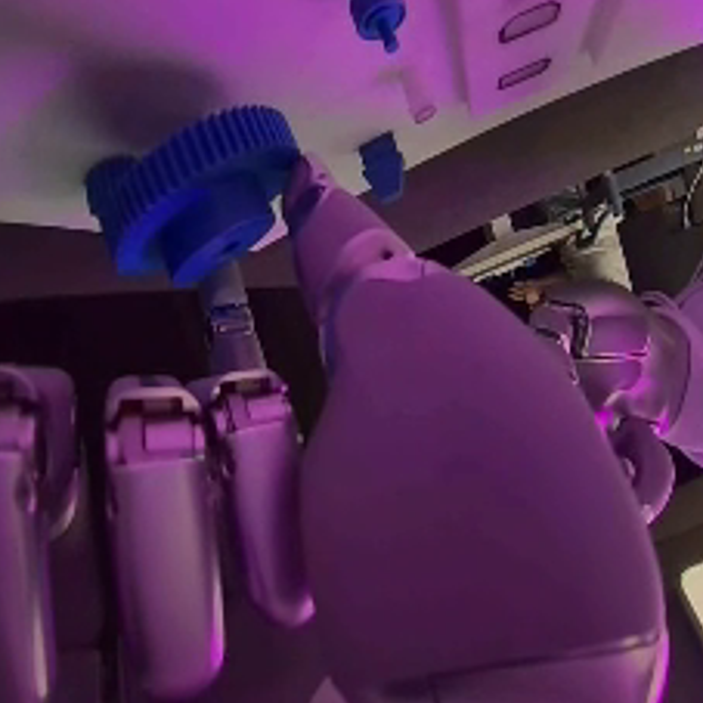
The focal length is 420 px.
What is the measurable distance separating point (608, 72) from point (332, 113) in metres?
0.161

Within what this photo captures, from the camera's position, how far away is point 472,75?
5.69 inches

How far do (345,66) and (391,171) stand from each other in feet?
0.208

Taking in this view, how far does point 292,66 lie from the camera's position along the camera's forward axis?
0.117 metres

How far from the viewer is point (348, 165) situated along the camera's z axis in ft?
0.674

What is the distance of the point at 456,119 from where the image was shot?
19.7 cm

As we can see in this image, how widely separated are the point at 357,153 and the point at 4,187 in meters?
0.153

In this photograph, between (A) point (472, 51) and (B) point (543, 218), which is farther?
(B) point (543, 218)

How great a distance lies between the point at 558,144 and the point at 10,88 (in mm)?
357

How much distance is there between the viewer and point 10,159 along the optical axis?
0.301 feet

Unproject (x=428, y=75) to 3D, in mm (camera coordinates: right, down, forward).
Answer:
(31, -87, 150)

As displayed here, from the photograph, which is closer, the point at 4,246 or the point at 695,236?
the point at 4,246

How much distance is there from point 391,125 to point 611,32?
10.3cm

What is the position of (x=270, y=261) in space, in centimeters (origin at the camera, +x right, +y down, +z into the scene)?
(-6.8, -6.1, 34.3)

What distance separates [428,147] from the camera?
21.9 cm

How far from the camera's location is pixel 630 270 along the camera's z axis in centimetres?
126.5

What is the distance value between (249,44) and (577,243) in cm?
165.6

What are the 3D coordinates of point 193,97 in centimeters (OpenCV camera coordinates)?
(-4.8, -6.2, 11.2)

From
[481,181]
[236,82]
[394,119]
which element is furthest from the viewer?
[481,181]

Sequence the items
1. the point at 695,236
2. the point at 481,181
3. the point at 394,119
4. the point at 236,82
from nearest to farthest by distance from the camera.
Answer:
the point at 236,82, the point at 394,119, the point at 481,181, the point at 695,236

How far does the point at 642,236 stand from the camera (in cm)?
124.1

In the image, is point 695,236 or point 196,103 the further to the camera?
point 695,236

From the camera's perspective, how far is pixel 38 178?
0.107 m
